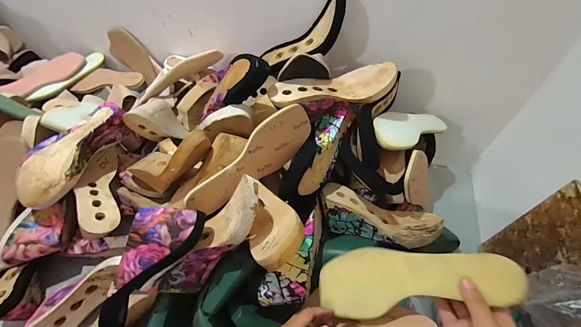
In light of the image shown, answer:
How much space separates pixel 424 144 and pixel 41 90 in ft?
3.171

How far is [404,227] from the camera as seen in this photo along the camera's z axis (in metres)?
0.550

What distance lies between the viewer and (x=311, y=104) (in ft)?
1.644

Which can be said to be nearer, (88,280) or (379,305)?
(379,305)

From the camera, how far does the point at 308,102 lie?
486 mm

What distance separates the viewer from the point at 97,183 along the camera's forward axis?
0.558 metres

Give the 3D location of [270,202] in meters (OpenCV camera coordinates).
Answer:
(-0.032, 0.065, 0.470)

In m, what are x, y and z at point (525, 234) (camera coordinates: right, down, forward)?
(0.406, 0.123, 0.495)

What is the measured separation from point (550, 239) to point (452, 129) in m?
0.324

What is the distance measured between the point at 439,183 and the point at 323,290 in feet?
1.541

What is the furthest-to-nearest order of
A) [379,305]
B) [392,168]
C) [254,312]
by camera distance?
[392,168] → [254,312] → [379,305]

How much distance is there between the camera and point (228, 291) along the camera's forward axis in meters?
0.437

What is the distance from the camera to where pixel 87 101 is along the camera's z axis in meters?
0.736

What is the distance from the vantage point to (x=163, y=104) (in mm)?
633

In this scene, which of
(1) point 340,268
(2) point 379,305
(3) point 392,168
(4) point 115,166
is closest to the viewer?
(2) point 379,305

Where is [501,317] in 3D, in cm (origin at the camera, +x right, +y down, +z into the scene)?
(21.6, 15.8, 29.5)

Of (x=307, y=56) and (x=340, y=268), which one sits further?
(x=307, y=56)

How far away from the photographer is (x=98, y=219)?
49.7 cm

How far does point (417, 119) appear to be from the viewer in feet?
1.918

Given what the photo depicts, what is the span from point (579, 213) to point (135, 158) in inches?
31.55

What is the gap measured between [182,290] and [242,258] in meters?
0.104

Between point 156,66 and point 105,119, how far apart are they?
292 millimetres
